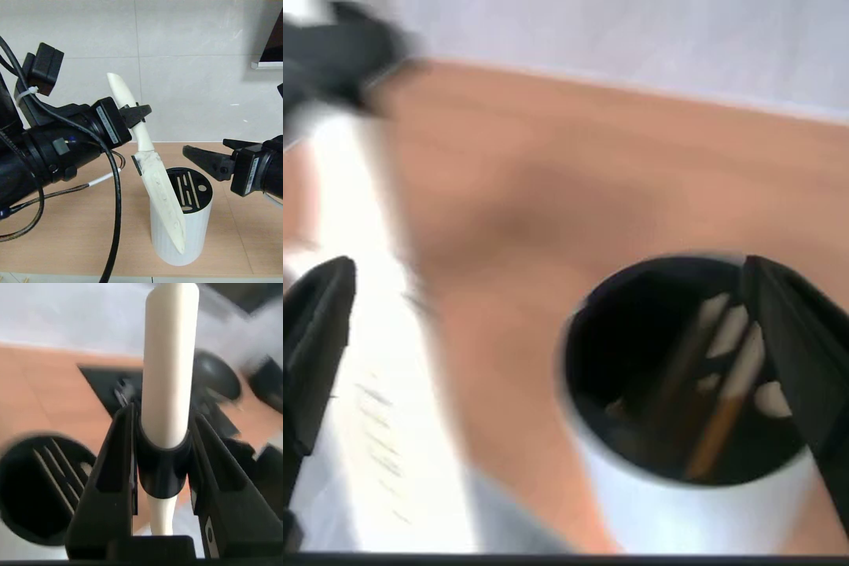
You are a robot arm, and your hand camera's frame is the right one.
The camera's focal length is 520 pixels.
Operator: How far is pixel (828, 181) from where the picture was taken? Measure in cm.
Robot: It's 61.0 cm away.
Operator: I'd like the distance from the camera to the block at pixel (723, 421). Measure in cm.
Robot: 26.4 cm or so.
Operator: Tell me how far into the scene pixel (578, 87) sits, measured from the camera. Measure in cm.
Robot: The depth is 88.4 cm.
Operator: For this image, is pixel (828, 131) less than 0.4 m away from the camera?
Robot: no
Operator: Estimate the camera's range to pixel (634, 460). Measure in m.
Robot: 0.264 m.
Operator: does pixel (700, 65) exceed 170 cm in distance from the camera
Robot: no
